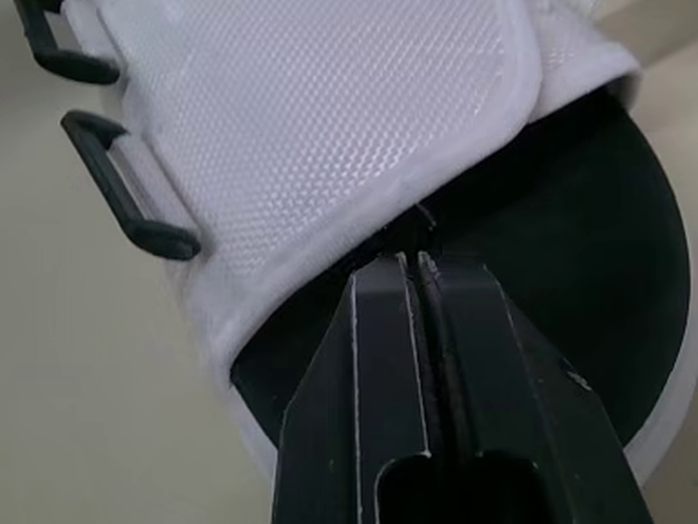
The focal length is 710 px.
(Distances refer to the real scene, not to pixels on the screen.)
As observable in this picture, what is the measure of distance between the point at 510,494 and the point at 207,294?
2.58 inches

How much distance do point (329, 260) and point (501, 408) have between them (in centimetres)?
4.5

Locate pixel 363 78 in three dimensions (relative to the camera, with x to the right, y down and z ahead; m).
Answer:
(0.002, -0.030, 0.116)

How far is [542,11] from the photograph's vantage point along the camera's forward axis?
12.6 centimetres

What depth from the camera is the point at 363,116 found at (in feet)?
0.368

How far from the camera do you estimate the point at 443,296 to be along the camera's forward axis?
0.078 m

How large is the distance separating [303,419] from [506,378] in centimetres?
2.0

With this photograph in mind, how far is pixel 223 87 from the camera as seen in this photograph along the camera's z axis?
12.6cm

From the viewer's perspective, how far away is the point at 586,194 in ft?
0.394

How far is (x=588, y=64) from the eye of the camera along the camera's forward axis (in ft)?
0.388

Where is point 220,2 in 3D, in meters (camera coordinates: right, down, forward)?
(-0.025, -0.050, 0.136)

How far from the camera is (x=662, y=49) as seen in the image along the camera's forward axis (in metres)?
0.174

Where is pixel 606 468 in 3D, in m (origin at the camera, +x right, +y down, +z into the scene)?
(0.023, 0.018, 0.063)

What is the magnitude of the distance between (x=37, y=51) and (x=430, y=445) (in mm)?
126

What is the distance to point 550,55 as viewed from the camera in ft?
0.389

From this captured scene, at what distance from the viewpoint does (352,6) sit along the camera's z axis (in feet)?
0.413

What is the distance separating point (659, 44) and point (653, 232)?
0.276ft
